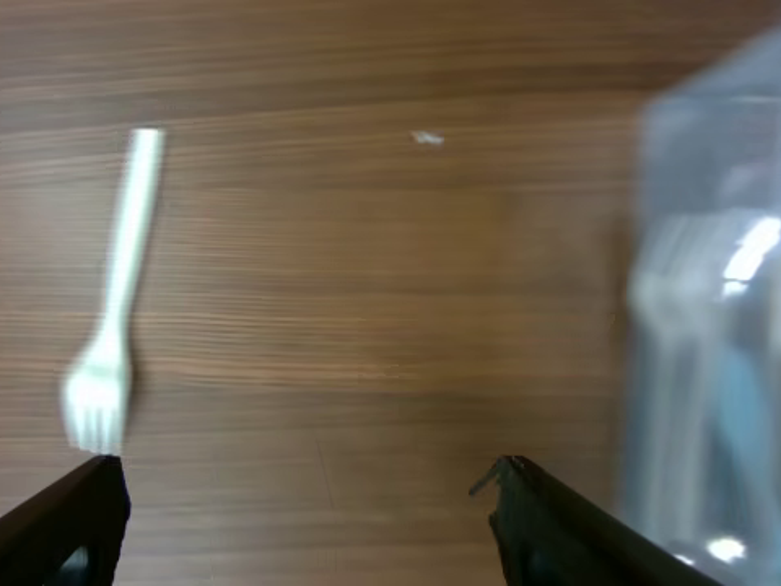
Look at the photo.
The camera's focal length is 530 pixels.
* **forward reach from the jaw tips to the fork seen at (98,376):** 153 millimeters
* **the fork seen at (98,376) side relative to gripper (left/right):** left
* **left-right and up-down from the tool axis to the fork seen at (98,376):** 111 millimeters left, 84 millimeters down
